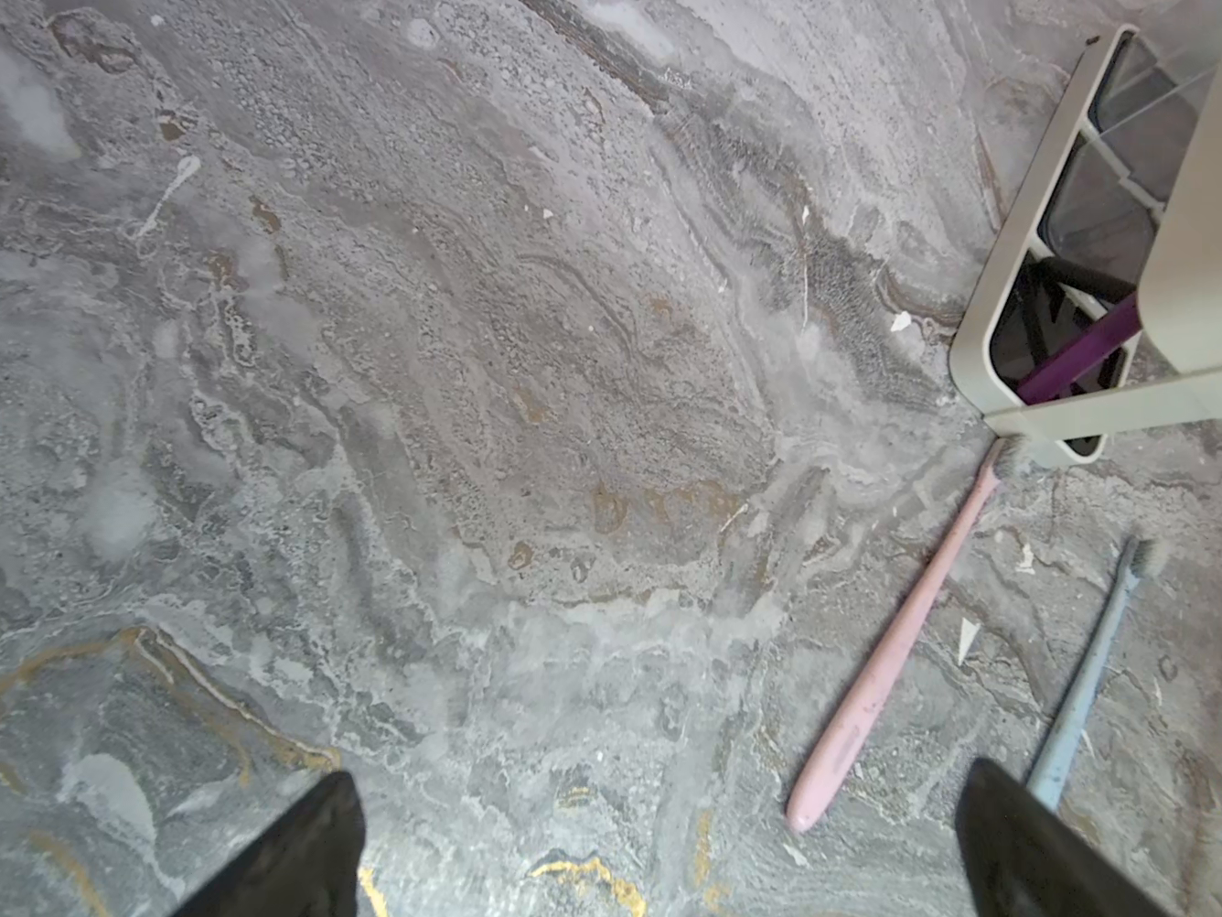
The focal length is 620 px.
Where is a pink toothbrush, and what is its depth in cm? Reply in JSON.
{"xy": [836, 750], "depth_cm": 22.8}
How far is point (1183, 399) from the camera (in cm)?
21.3
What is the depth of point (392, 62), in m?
0.21
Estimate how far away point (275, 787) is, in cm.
17.5
